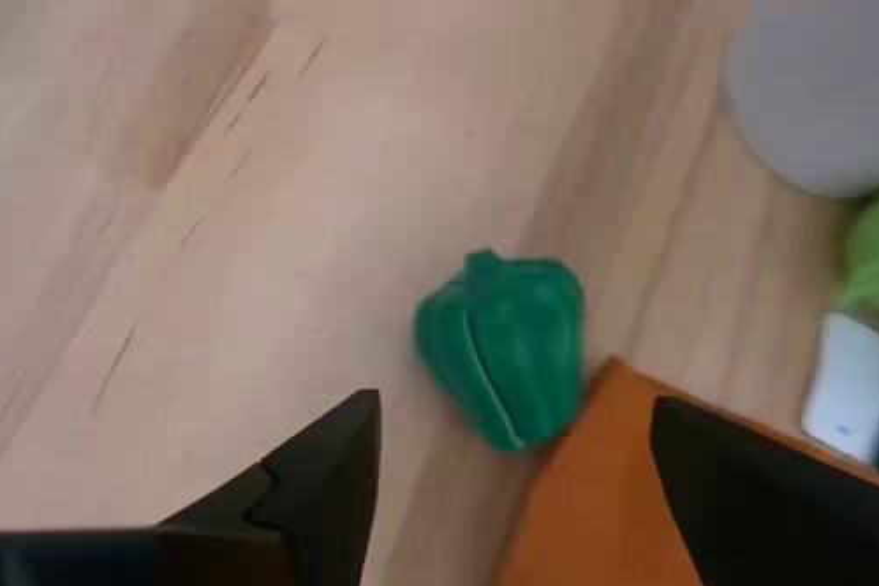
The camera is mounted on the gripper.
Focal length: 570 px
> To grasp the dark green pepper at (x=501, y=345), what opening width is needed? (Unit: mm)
48
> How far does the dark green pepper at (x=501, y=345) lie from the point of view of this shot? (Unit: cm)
15.4
